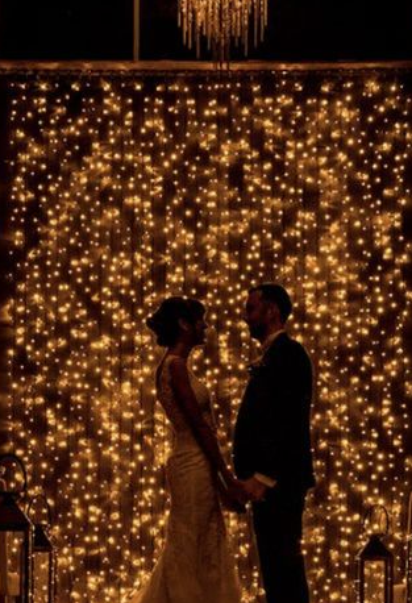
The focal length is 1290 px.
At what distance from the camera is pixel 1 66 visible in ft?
27.9

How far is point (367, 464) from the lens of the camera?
8.03 m

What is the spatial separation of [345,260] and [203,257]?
0.91m

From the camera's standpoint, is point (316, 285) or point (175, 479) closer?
point (175, 479)

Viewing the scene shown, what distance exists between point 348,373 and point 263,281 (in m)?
0.79

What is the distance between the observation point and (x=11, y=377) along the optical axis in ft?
27.1

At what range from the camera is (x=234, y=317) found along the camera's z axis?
819cm

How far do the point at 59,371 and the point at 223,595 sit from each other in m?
3.51

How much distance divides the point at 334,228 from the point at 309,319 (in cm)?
61

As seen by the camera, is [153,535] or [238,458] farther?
[153,535]

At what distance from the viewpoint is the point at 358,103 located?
333 inches

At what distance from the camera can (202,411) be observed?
16.8 ft

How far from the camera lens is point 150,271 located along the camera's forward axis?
8.32 m

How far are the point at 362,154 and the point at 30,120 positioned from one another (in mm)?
2148

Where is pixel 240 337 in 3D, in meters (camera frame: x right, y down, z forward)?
(0.22, 0.23, 8.18)

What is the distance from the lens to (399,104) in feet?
27.7

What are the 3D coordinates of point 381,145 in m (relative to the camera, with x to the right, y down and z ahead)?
(1.12, -0.99, 8.41)

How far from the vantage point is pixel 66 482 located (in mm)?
8056

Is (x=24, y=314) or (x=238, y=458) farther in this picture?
(x=24, y=314)

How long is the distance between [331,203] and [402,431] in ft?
5.00

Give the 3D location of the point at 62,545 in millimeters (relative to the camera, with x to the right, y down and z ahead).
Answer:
(-904, 1532, 8005)
